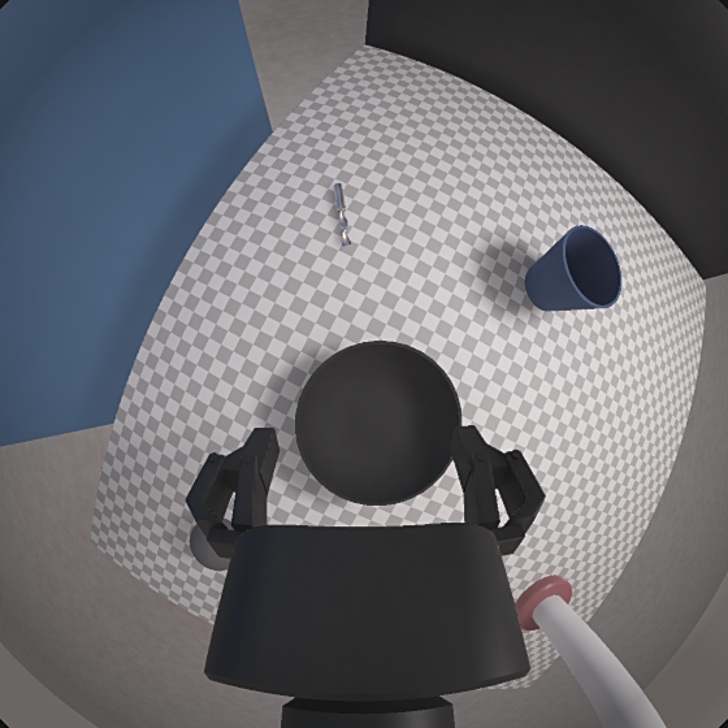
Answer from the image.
distance from the spot at pixel (403, 176) to the cup at (584, 268)?
a) 11.6 centimeters
b) 22.2 centimeters

b) 22.2 centimeters

camera to the spot at pixel (403, 176) distance pls
a) 30.6 centimeters
b) 17.2 centimeters

a) 30.6 centimeters

How far away does the cup at (584, 268) sit from the point where this was shot?
a) 6.9 centimeters
b) 13.7 centimeters
c) 3.5 centimeters
d) 27.1 centimeters

d) 27.1 centimeters

Based on this photo, what's the distance between the spot at pixel (160, 576) and the bowl at (377, 423)?
a) 33.9 centimeters
b) 18.4 centimeters
c) 114.6 centimeters
d) 62.3 centimeters

a) 33.9 centimeters

i need the depth for the bowl at (377, 423)
a) 19.2 centimeters
b) 29.2 centimeters
c) 12.7 centimeters

b) 29.2 centimeters

